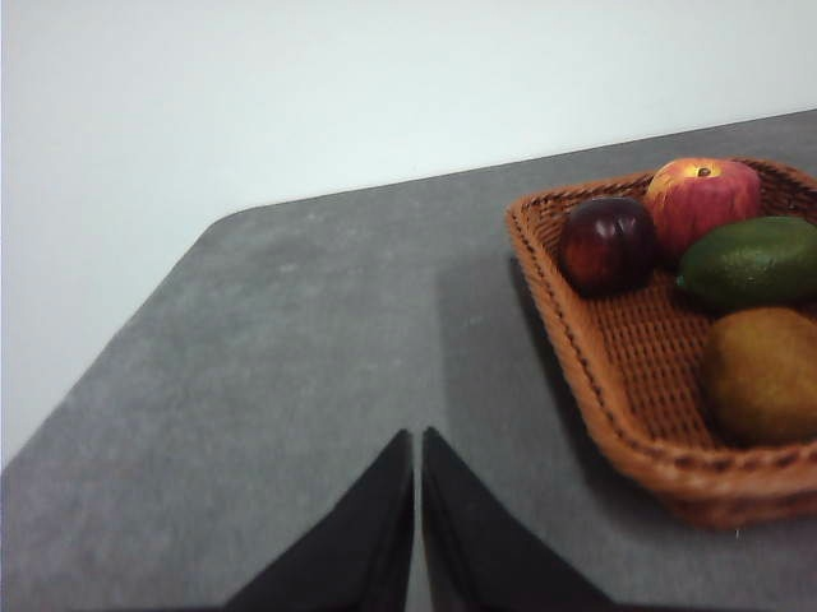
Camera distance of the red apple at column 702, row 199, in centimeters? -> Estimated at 35.7 cm.
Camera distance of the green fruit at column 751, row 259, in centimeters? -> Estimated at 31.6 cm.
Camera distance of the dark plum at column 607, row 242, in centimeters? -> Estimated at 35.8 cm.
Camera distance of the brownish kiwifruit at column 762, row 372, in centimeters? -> Estimated at 24.3 cm.
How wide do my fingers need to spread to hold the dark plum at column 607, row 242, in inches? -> Around 2.4 in across.
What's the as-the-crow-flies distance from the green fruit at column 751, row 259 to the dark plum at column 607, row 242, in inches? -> Somewhere around 3.1 in.
